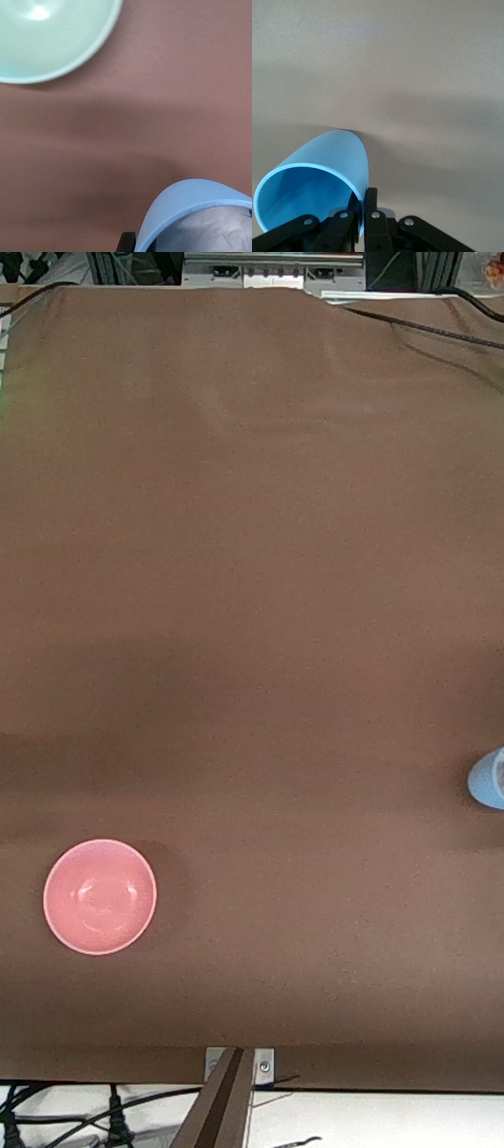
the green bowl at 15,13 camera distance	23.2cm
depth at the surface at 178,192	16.5cm
the surface at 60,210 distance from the green bowl at 15,13	16.7cm
z offset the surface at 133,169 from the surface at 12,18	3.8cm
